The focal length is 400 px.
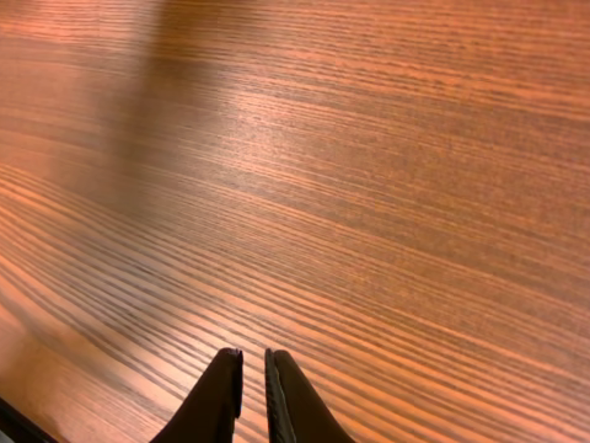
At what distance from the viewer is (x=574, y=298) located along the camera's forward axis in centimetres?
20.5

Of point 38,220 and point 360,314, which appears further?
point 38,220

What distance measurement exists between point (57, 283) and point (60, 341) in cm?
5.2

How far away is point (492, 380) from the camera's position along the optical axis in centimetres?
21.8

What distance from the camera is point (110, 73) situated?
29.9 cm

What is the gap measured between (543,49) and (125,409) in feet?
1.193

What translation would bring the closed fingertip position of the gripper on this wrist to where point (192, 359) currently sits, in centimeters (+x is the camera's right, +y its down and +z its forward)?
(-6.5, 6.6, 18.9)

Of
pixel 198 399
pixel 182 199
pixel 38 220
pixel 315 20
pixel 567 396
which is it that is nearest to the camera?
pixel 198 399

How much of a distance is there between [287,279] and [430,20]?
16.8cm

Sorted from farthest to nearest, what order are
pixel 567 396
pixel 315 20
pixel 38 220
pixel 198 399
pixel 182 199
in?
1. pixel 38 220
2. pixel 182 199
3. pixel 315 20
4. pixel 567 396
5. pixel 198 399

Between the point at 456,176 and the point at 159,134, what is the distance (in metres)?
0.200

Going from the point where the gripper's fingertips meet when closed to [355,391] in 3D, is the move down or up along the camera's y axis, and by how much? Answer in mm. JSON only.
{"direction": "down", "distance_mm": 68}

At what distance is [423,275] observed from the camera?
0.228m

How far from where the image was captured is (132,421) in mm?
308

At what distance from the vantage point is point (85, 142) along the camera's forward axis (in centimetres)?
31.1

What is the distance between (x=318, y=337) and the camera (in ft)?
0.820

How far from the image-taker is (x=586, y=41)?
0.199 m

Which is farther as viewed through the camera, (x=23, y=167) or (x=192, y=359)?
(x=23, y=167)

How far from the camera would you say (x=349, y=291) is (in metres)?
0.242

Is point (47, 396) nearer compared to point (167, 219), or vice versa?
point (167, 219)

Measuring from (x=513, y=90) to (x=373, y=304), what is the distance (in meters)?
0.133

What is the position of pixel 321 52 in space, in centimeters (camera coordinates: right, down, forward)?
(1.5, -10.1, 24.1)

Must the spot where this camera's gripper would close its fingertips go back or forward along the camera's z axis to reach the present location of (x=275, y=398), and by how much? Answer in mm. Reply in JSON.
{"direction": "back", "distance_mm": 21}

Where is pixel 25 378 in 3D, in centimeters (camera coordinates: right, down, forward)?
(-25.8, 15.0, 35.4)

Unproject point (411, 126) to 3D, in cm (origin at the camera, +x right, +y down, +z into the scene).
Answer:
(6.3, -5.2, 22.6)

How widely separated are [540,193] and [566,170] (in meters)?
0.015

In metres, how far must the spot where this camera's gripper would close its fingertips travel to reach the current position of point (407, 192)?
0.160
